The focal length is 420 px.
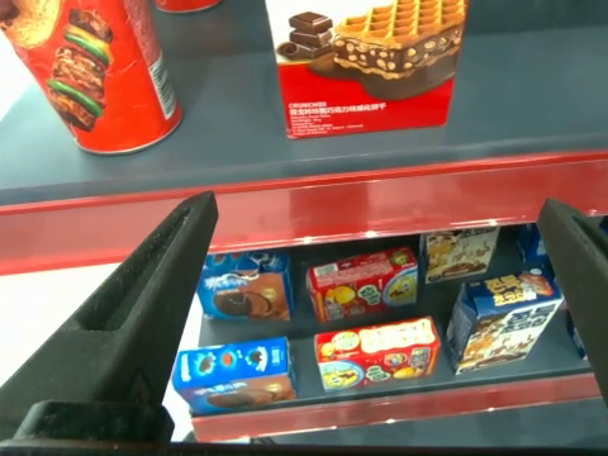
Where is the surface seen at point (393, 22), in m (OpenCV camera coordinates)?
(0.041, -0.094, 0.187)

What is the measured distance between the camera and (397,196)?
0.222 m

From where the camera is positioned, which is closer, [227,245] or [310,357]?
[227,245]

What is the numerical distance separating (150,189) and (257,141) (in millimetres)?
64

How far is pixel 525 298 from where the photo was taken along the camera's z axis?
0.404 metres

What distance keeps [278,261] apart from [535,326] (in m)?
0.312

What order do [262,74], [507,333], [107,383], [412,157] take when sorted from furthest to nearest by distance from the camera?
[507,333] → [262,74] → [412,157] → [107,383]

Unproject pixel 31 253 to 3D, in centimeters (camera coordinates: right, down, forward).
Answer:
(-14.7, 1.4, 23.8)

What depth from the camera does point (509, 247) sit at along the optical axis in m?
0.596

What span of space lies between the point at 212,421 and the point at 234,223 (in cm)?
37.0

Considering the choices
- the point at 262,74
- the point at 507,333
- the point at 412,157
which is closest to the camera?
the point at 412,157

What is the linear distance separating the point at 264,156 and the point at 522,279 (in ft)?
1.081

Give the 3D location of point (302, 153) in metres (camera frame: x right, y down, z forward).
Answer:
(0.000, -0.040, 0.227)

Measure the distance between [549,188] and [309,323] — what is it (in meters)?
0.397

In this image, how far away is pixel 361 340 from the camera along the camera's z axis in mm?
469

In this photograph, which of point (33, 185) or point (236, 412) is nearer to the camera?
point (33, 185)

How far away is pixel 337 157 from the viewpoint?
0.222 m

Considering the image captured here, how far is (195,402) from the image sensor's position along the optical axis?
0.485 meters

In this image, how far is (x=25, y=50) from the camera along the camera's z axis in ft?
0.689

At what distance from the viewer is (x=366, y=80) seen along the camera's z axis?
0.210m

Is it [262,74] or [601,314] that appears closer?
[601,314]

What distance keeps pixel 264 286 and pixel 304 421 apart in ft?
0.570

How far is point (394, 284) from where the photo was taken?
0.527 m
